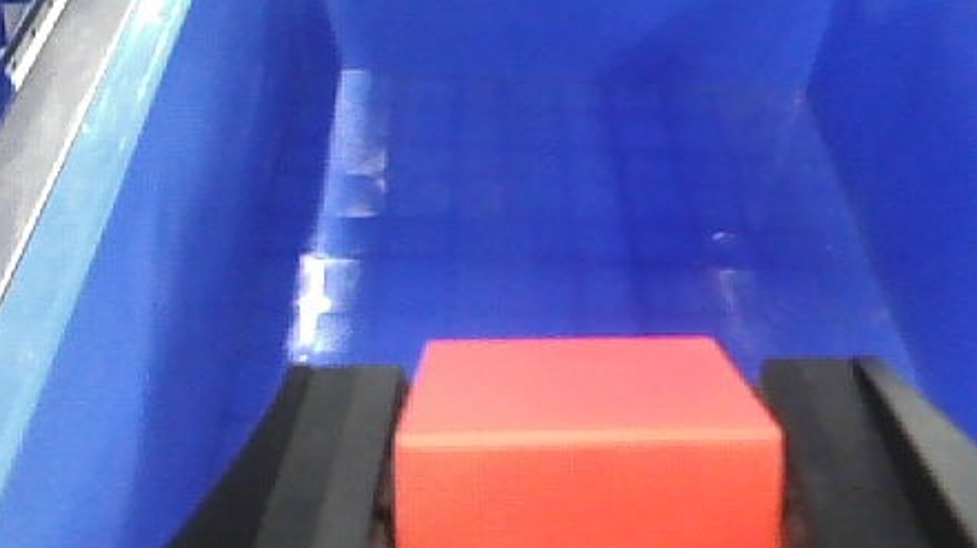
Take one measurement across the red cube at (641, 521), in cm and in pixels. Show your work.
True size ~ 3.3 cm
Edge pixels: (396, 521), (780, 521)
Apparent size = 780 - 396 = 384 px
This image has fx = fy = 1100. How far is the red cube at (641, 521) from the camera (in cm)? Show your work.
Depth = focal length * true size / apparent size = 1100 * 3.3 / 384 = 9.5 cm
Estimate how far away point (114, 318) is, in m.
0.313
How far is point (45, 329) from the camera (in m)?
0.273
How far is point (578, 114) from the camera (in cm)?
63.9
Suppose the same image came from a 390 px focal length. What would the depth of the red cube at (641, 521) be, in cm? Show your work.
Depth = focal length * true size / apparent size = 390 * 3.3 / 384 = 3.4 cm
